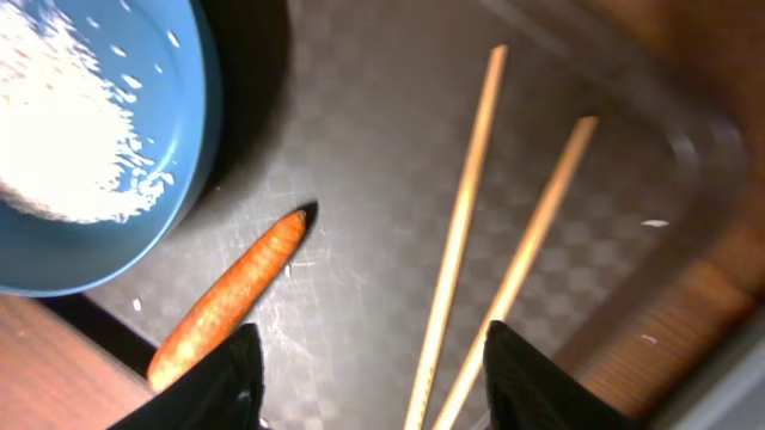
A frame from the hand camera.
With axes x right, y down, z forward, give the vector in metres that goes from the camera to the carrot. [-0.087, 0.055, 0.208]
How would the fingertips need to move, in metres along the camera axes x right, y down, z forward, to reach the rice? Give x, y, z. [-0.175, -0.055, 0.129]
